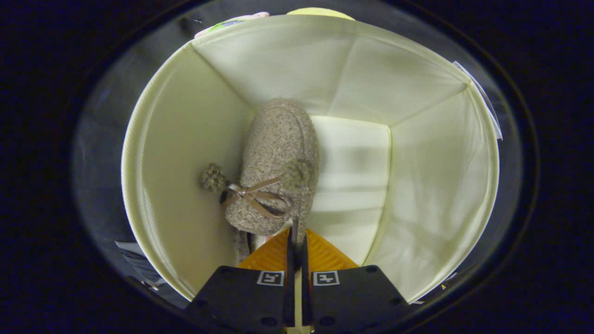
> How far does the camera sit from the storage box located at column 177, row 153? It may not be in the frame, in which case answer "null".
75 mm
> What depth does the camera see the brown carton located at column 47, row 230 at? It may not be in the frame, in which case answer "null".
null
